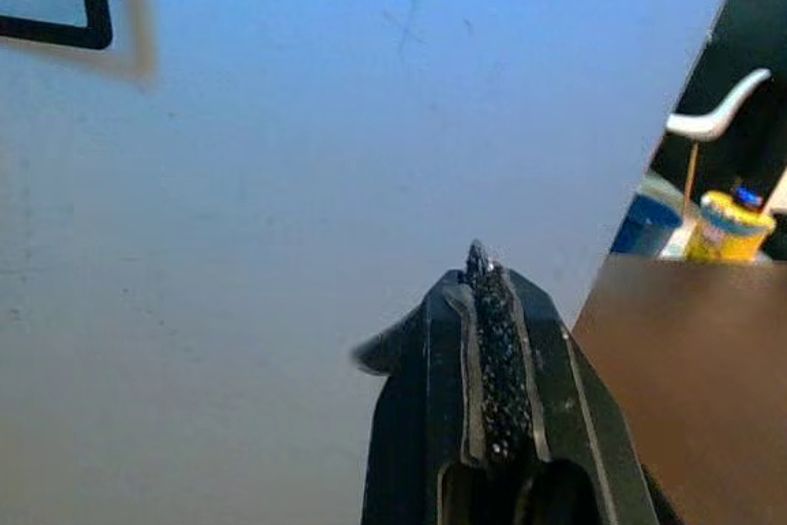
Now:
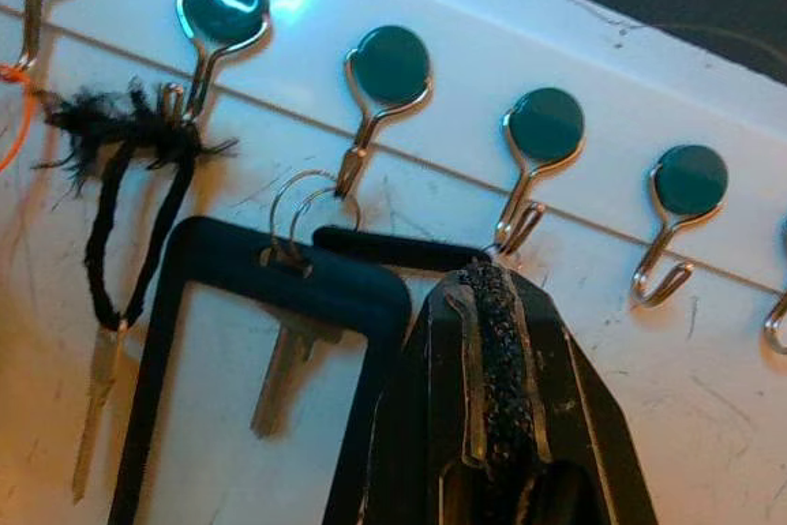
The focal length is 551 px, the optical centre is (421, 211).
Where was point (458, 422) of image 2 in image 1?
on the gripper
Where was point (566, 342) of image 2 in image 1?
on the gripper
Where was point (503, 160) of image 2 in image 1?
out of view
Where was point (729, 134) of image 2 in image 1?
out of view
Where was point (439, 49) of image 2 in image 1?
out of view
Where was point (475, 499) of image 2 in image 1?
on the gripper
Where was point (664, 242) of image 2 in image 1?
out of view
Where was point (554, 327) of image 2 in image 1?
on the gripper
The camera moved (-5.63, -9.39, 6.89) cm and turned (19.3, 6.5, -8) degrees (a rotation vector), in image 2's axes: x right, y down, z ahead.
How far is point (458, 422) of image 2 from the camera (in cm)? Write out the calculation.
Same point in image 1: it moves with the camera, so can't triangulate
Estimated depth ≈ 7.0 cm
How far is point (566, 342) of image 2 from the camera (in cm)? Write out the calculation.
Same point in image 1: it moves with the camera, so can't triangulate
Estimated depth ≈ 8.1 cm
